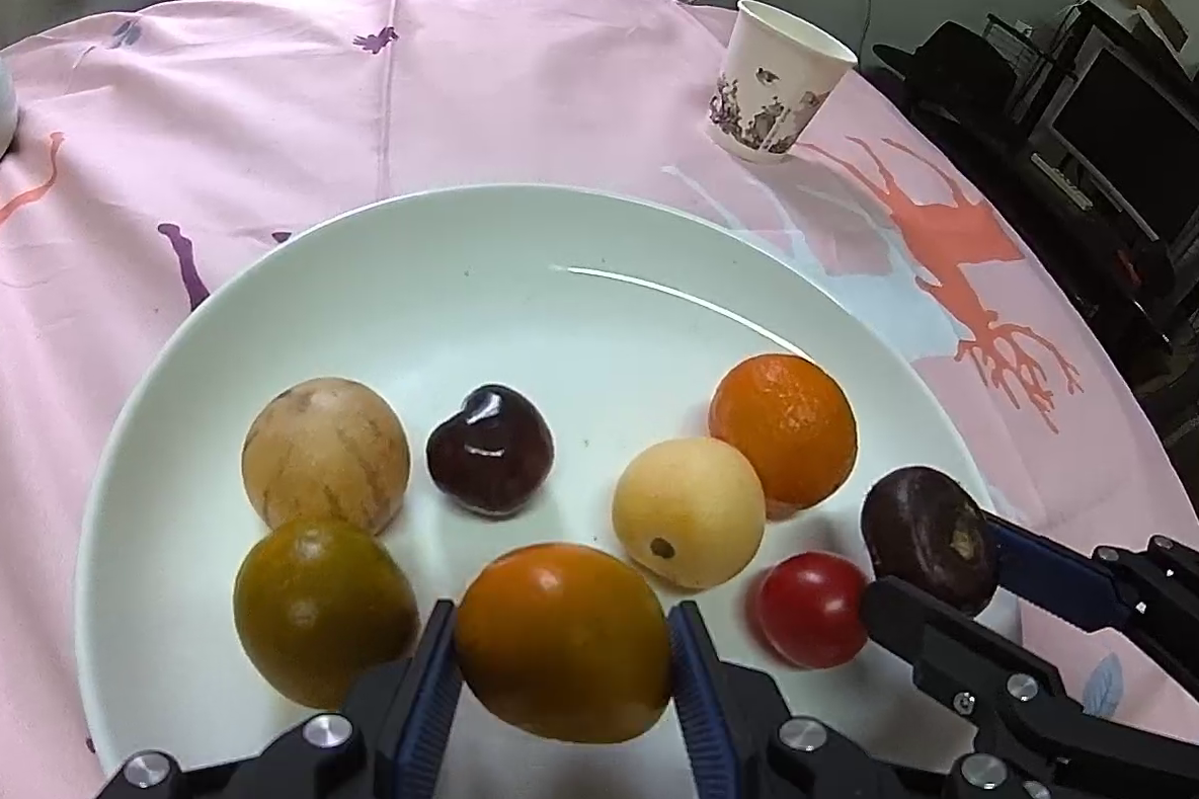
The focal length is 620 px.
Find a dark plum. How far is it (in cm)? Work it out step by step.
Location: (487, 451)
Edges: (450, 496), (536, 408)
Size in the image = √((536 - 450)² + (496 - 408)²) = 123 px
Actual size ≈ 3.1 cm
Depth = focal length · actual size / size in the image = 620 · 3.1 / 123 = 15.6 cm
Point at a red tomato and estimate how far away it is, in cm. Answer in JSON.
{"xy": [807, 602], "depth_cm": 14.2}
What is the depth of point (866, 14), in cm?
88.8
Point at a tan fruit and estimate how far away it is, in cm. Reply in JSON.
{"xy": [323, 451], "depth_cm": 13.1}
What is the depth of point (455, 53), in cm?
32.2
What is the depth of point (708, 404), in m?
0.202
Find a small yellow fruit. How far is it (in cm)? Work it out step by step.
Location: (690, 501)
Edges: (622, 473), (759, 545)
Size in the image = √((759 - 622)² + (545 - 473)²) = 155 px
Actual size ≈ 3.9 cm
Depth = focal length · actual size / size in the image = 620 · 3.9 / 155 = 15.6 cm
